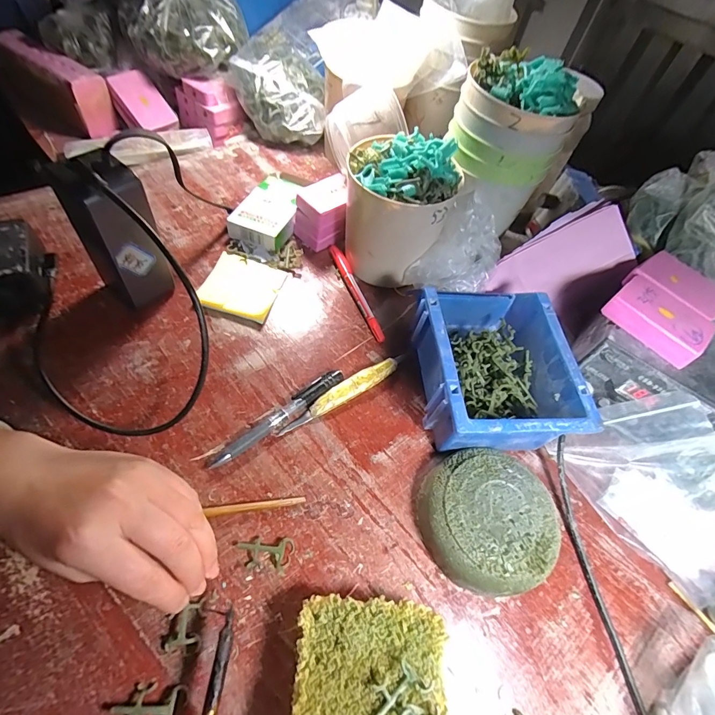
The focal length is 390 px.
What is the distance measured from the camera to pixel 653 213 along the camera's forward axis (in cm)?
43.6

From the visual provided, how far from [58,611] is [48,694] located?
0.139 feet

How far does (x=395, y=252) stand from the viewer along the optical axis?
0.406 metres

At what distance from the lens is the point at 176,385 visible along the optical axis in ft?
1.153

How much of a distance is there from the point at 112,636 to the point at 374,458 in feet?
0.708

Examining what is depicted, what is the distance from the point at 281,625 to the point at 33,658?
150 millimetres

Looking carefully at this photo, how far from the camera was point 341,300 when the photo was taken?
0.439 m

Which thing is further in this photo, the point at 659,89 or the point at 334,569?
the point at 659,89

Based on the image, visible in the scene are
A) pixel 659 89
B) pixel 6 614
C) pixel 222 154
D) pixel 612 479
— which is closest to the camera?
pixel 6 614

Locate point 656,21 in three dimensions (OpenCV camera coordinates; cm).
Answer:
(64.1, -72.0, 83.2)

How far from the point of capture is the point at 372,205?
1.206 feet

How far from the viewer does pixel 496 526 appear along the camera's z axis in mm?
288

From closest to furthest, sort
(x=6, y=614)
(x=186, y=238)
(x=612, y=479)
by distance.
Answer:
(x=6, y=614) → (x=612, y=479) → (x=186, y=238)

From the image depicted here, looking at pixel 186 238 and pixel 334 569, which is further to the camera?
pixel 186 238

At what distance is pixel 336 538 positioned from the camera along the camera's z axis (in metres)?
0.301

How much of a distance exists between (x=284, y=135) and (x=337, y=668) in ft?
1.985

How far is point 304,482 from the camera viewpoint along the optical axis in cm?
32.1

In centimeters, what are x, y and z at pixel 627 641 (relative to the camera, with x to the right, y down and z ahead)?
(20.3, 21.4, 29.2)

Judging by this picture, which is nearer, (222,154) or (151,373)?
(151,373)

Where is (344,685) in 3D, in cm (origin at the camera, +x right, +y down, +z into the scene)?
(-0.7, 18.7, 22.1)

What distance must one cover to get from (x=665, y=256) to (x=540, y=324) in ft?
0.523

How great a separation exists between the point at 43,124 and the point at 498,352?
2.525 feet

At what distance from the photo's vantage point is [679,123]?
2.985ft
